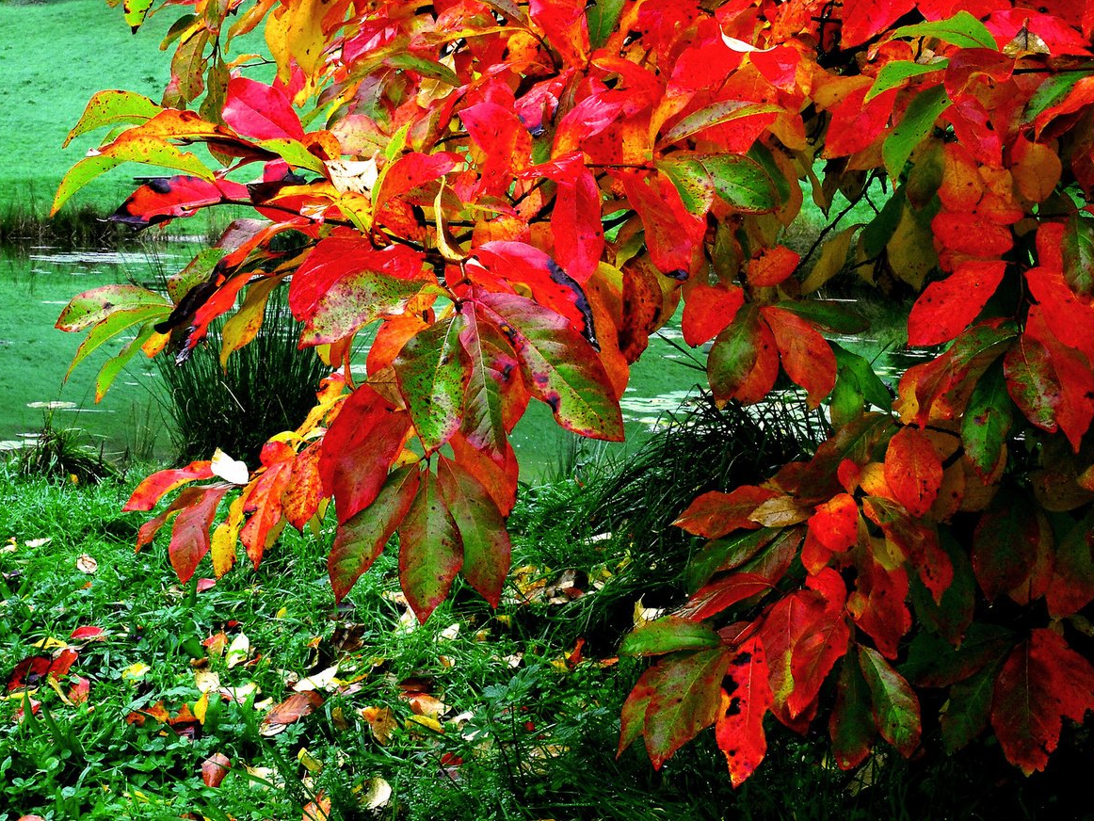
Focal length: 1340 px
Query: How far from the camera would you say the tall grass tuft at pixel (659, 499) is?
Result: The picture puts the tall grass tuft at pixel (659, 499) at a depth of 3.67 m.
